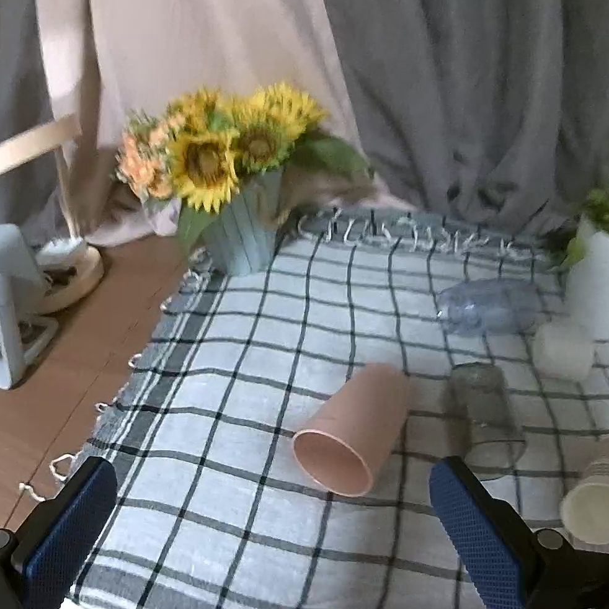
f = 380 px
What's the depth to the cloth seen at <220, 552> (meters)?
0.275 m
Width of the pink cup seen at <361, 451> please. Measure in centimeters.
6.7 cm
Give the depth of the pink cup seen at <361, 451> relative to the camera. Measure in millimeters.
264 mm
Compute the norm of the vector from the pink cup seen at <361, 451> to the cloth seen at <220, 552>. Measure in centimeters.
14.0 cm
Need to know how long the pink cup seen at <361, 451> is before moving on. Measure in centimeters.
11.8 cm
